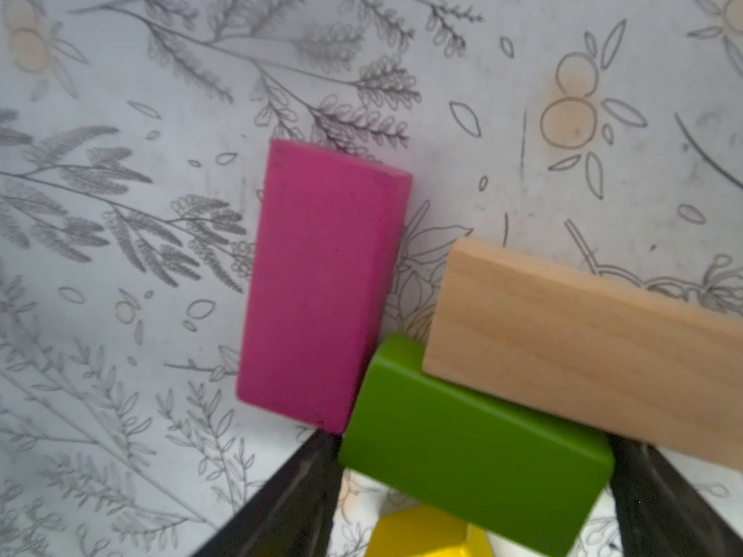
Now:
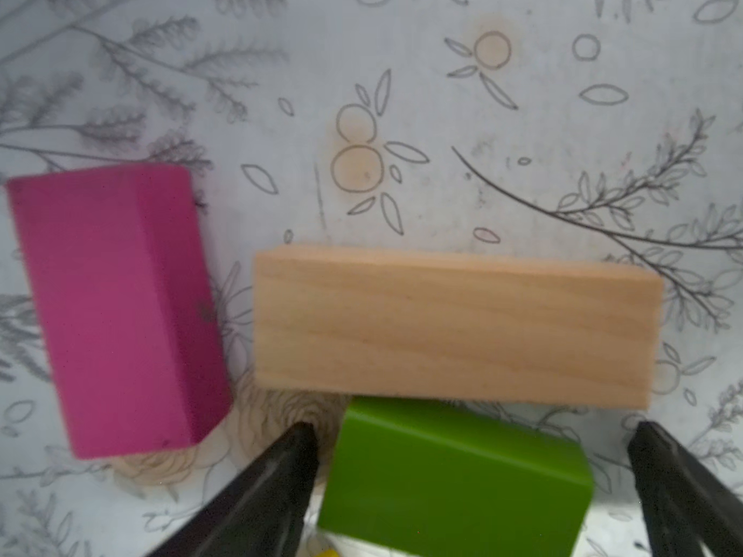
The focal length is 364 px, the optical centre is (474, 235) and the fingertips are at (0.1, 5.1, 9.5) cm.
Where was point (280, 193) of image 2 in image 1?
[483, 136]
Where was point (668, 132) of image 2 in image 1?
out of view
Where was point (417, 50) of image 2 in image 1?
[660, 2]
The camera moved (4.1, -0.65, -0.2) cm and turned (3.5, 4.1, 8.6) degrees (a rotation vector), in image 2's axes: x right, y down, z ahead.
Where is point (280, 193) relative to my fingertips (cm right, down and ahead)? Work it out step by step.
Same point in image 1: (483, 136)
Lens distortion: small
With the camera's turn undone = (483, 136) rotated by (-3.5, -4.1, -8.6) degrees = (444, 161)
Parallax in x = 444 - 280 = 164 px
Pixels from centre = 444 - 474 = -30 px
Depth = (focal length · move right - pixels from centre · move ahead) / parallax = (364 · 4.1 - (-30) · (-0.2)) / 164 = (1492.4 - 6) / 164 = 1486.4 / 164 = 9.1 cm
Right of the camera = (x - centre x) · depth / focal length = (280 - 474) · 9.1 / 364 = -4.8 cm
Down from the camera = (y - centre y) · depth / focal length = (193 - 235) · 9.1 / 364 = -1.1 cm
Offset = (right, down, depth) - fingertips = (-4.8, -1.1, 9.1) - (0.1, 5.1, 9.5) = (-4.9, -6.2, -0.4) cm
Between the fingers? no
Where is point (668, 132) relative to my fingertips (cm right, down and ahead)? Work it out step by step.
Same point in image 1: out of view, so can't triangulate
Depth ≈ 8.9 cm
Right of the camera = (x - centre x) · depth / focal length = (668 - 474) · 8.9 / 364 = 4.7 cm
Down from the camera = (y - centre y) · depth / focal length = (132 - 235) · 8.9 / 364 = -2.5 cm
Offset = (right, down, depth) - fingertips = (4.7, -2.5, 8.9) - (0.1, 5.1, 9.5) = (4.6, -7.6, -0.6) cm
Between the fingers? no
